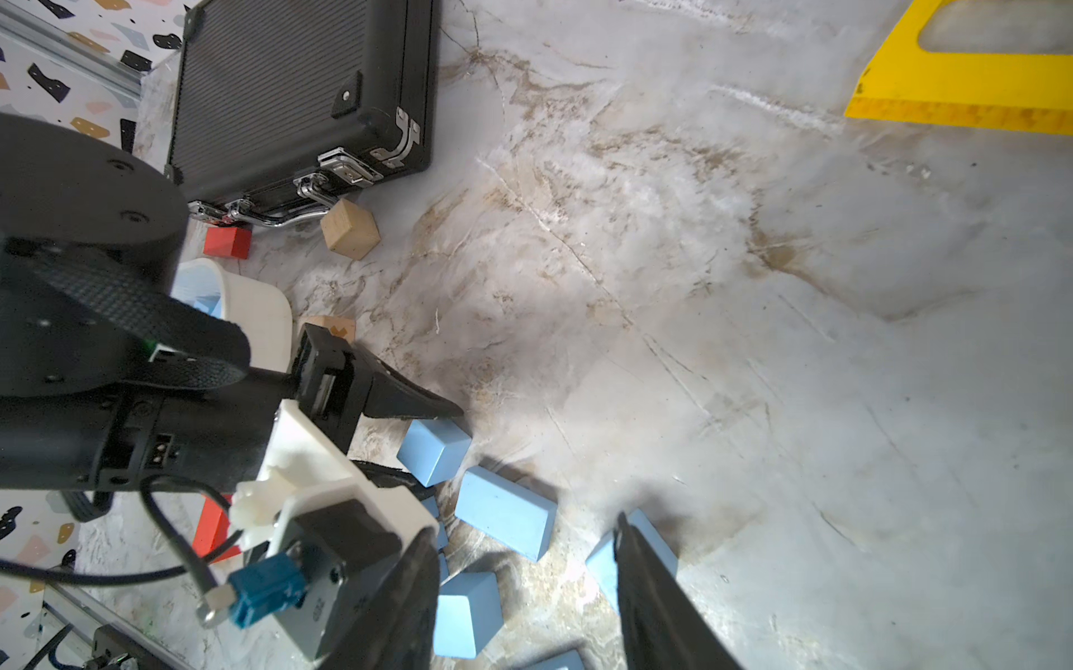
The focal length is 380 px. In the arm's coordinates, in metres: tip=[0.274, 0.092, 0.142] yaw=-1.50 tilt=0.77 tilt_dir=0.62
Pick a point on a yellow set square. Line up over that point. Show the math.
Yellow set square: at (958, 96)
Where the gripper would land: (636, 469)
Gap right in the image ~ 0.141 m
Gap up in the image ~ 0.150 m
Image right, in the arm's axes = (cos(yaw), sin(yaw)) = (cos(-1.50), sin(-1.50)) = (0.071, -0.997)
Image up, in the arm's axes = (-sin(yaw), cos(yaw)) = (0.997, 0.071)
Move = gap right * image right + gap up * image up = 0.141 * (0.071, -0.997) + 0.150 * (0.997, 0.071) = (0.160, -0.130) m
New position = tip + move = (0.274, 0.092) + (0.160, -0.130) = (0.434, -0.038) m
Length of the move = sqrt(0.160**2 + (-0.130)**2) = 0.206 m
Lined up already (within 0.02 m)? 0.206 >= 0.02, so no
